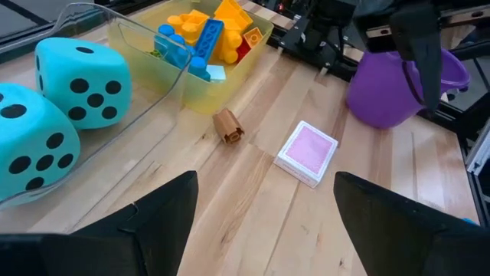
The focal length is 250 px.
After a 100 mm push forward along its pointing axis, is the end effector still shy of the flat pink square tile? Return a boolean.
True
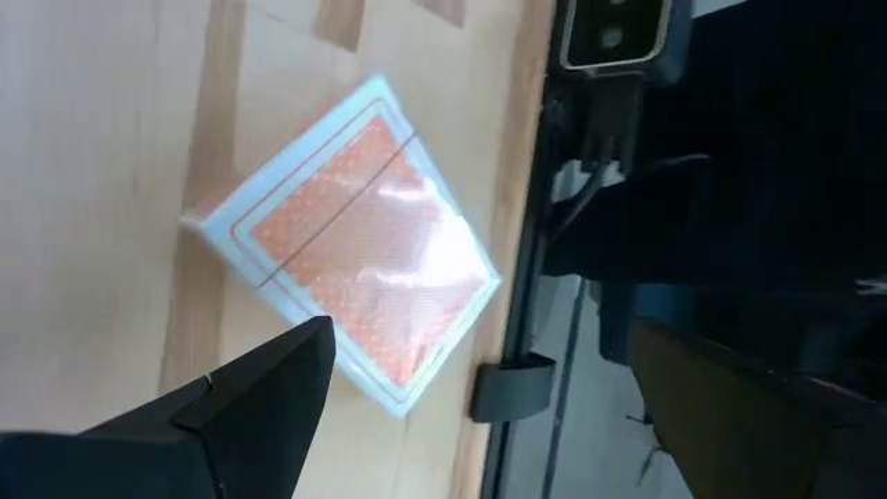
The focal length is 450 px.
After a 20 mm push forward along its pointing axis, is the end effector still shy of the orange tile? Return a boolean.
True
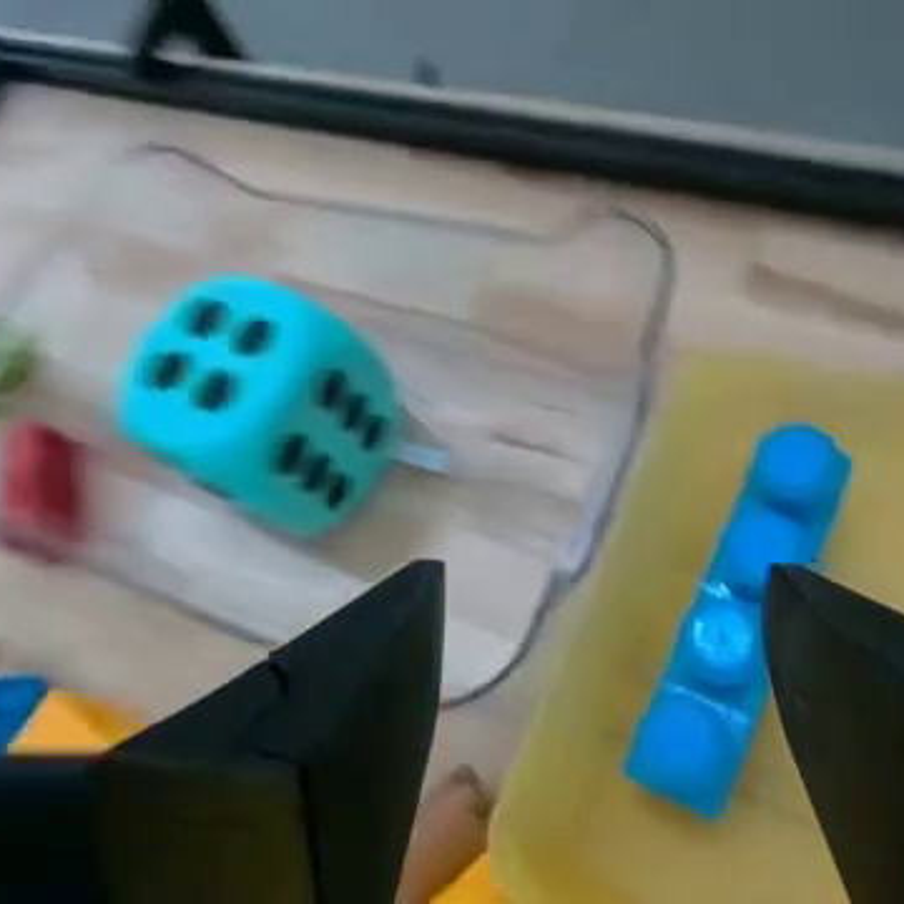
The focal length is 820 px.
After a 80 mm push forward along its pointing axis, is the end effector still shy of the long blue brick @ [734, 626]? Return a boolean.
True
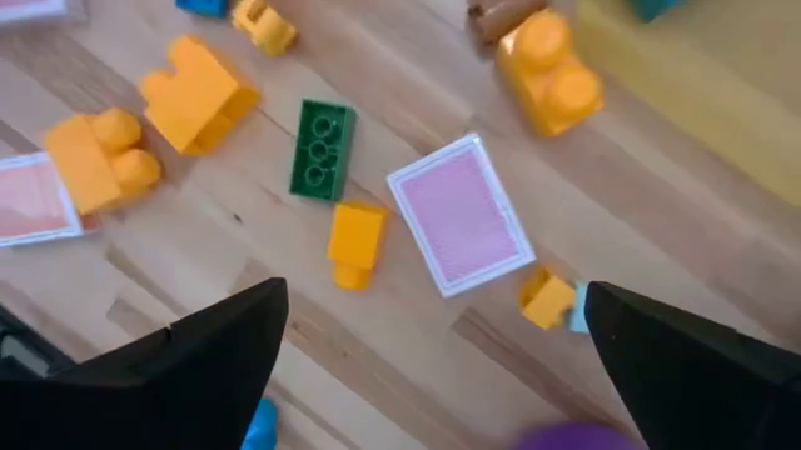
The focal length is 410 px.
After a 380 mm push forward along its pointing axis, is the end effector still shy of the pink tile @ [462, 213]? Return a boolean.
False
